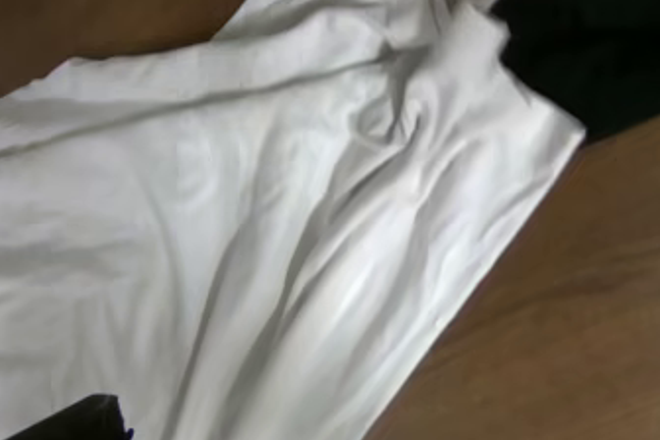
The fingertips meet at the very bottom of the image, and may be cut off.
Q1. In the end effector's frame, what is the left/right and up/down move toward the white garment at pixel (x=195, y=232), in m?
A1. left: 0.152m; down: 0.123m

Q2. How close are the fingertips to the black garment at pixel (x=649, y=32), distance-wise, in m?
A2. about 0.286m

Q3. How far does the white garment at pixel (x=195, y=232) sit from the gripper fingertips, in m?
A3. about 0.357m

